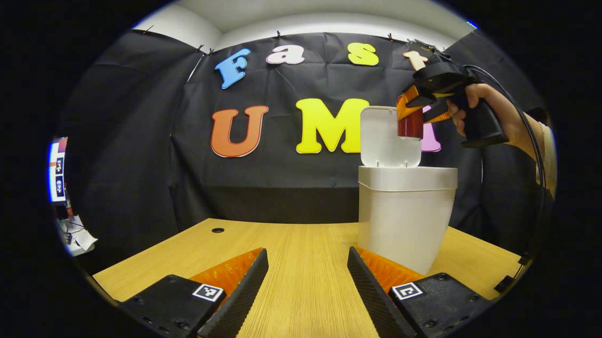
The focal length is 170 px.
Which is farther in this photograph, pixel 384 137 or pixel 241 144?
pixel 241 144

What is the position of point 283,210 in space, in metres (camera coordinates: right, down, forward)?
(-0.074, 0.197, 0.686)

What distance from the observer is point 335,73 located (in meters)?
0.75

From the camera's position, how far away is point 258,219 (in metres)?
0.70

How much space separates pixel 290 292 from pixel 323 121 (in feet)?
2.34

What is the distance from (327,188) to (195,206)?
0.64 meters

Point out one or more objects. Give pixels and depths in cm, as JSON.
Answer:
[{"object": "open white garbage bin", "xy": [406, 220], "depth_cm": 24.0}, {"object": "wooden desk", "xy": [301, 252], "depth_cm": 43.3}]

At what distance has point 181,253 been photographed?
0.35 m

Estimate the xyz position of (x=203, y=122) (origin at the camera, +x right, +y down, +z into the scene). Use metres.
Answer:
(-0.482, -0.271, 0.724)

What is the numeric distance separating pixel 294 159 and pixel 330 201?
9.66 inches

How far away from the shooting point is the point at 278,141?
0.73 metres

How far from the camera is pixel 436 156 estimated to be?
648 mm

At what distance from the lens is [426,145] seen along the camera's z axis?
24.75 inches

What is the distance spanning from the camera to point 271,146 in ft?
2.40

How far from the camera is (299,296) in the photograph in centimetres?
24.4

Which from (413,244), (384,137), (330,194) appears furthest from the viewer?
(330,194)

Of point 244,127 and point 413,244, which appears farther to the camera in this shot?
point 244,127

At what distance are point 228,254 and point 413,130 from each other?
573 mm
